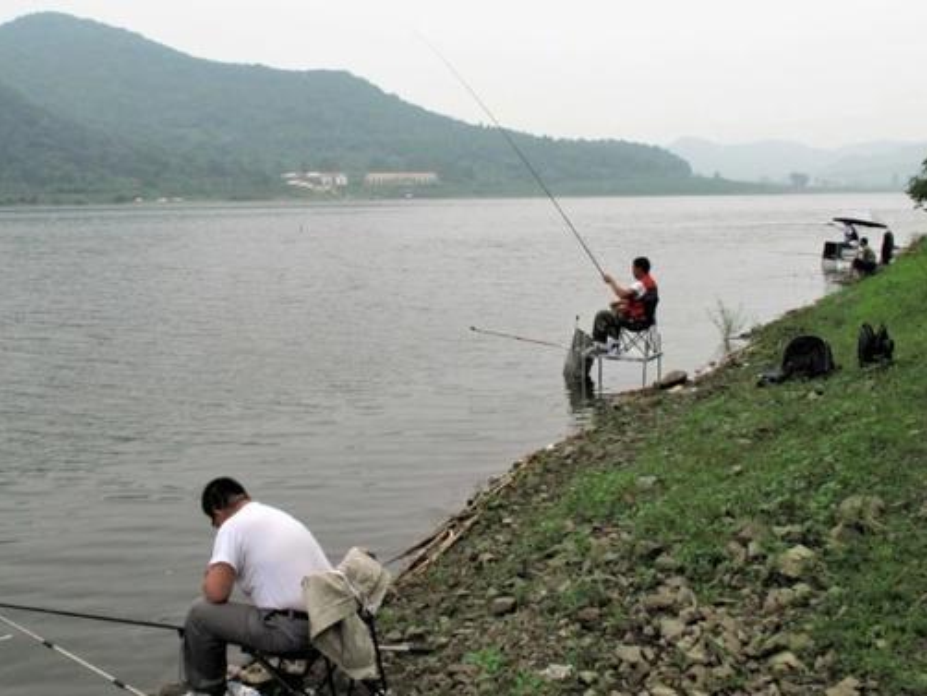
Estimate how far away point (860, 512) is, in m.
8.484
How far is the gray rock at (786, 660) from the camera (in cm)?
685.4
